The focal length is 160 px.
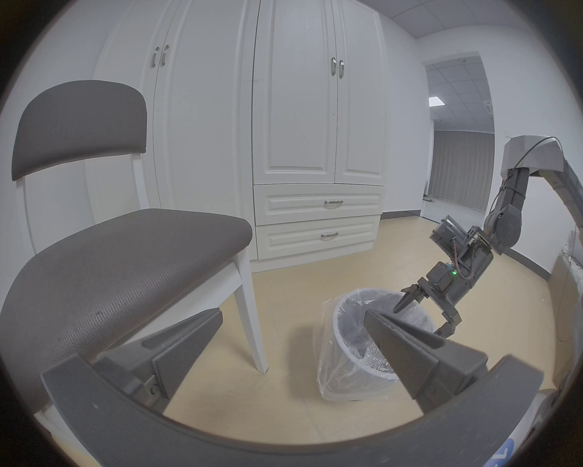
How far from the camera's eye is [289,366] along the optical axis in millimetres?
379

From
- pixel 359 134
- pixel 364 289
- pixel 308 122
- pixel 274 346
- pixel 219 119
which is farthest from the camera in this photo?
pixel 359 134

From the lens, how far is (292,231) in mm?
785

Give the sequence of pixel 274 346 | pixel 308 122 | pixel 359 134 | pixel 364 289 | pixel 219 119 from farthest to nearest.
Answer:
1. pixel 359 134
2. pixel 308 122
3. pixel 219 119
4. pixel 274 346
5. pixel 364 289

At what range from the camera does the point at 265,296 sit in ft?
2.164

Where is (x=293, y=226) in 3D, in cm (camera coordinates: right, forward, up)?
(1.2, 77.3, 3.7)

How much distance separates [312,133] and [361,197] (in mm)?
444

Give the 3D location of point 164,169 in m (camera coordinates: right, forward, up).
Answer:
(-0.500, 0.491, 0.255)

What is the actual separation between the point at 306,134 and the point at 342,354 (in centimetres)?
76.3

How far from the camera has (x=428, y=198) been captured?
12.740 feet

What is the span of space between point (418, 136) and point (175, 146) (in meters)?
2.469

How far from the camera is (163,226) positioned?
186mm

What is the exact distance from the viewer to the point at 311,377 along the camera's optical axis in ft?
1.130

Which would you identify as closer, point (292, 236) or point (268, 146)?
point (268, 146)

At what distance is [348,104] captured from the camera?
2.034 ft

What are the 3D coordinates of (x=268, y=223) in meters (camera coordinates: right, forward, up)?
(-0.101, 0.723, 0.049)

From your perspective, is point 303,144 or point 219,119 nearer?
point 219,119

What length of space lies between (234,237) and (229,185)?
519mm

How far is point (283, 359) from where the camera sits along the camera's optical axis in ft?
1.308

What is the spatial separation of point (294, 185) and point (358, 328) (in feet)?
1.953

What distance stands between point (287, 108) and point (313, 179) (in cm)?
33.7

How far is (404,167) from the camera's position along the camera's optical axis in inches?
60.86

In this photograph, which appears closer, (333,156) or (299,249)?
(333,156)
